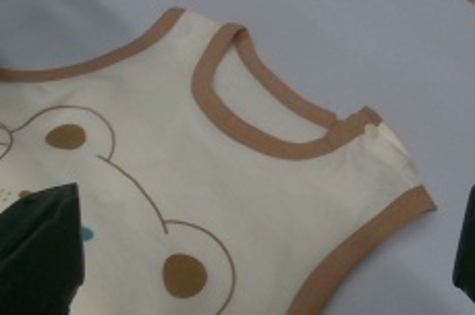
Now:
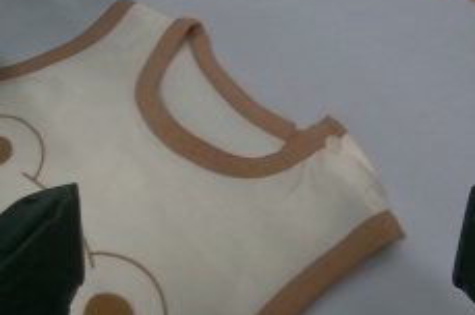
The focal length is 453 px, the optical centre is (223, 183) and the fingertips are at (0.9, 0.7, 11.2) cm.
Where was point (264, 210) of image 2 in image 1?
[313, 186]
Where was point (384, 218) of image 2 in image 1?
[419, 192]
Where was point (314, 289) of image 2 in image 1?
[360, 250]
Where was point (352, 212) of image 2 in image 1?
[391, 186]
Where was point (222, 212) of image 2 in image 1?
[277, 188]
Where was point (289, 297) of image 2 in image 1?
[339, 257]
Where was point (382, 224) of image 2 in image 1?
[417, 198]
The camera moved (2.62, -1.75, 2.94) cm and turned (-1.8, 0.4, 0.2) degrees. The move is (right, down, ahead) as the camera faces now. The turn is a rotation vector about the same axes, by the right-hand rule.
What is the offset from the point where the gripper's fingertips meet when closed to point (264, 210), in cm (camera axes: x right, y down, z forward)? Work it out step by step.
Match in image 1: (313, 186)
Lens distortion: small
With the camera's turn undone = (313, 186) rotated by (1.8, -0.4, -0.2) degrees = (310, 171)
Disparity in x = 310 − 264 = 46 px
Pixels from centre = 310 − 223 = 87 px
Depth = (focal length × move right − pixels from centre × move ahead) ÷ disparity = (453 × 2.62 − 87 × 2.94) ÷ 46 = (1186.86 − 255.78) ÷ 46 = 931.08 ÷ 46 = 20.2 cm
Right of the camera = (x − centre x) × depth ÷ focal length = (264 − 223) × 20.2 ÷ 453 = 1.8 cm
Down from the camera = (y − centre y) × depth ÷ focal length = (210 − 183) × 20.2 ÷ 453 = 1.2 cm
From the fingertips = (right, down, depth) − fingertips = (1.8, 1.2, 20.2) − (0.9, 0.7, 11.2) = (0.9, 0.5, 9.0) cm
Between the fingers? no
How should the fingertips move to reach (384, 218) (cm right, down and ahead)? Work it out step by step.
Match in image 1: (419, 192)
Lens distortion: small
With the camera's turn undone = (419, 192) rotated by (1.8, -0.4, -0.2) degrees = (415, 177)
Disparity in y = 177 − 218 = -41 px
Pixels from centre = 177 − 183 = -6 px
Depth = (focal length × move down − pixels from centre × move ahead) ÷ disparity = (453 × (-1.75) − (-6) × 2.94) ÷ (-41) = (-792.75 − (-17.64)) ÷ (-41) = -775.11 ÷ (-41) = 18.9 cm
Right of the camera = (x − centre x) × depth ÷ focal length = (384 − 223) × 18.9 ÷ 453 = 6.7 cm
Down from the camera = (y − centre y) × depth ÷ focal length = (218 − 183) × 18.9 ÷ 453 = 1.5 cm
From the fingertips = (right, down, depth) − fingertips = (6.7, 1.5, 18.9) − (0.9, 0.7, 11.2) = (5.8, 0.8, 7.7) cm
Between the fingers? no
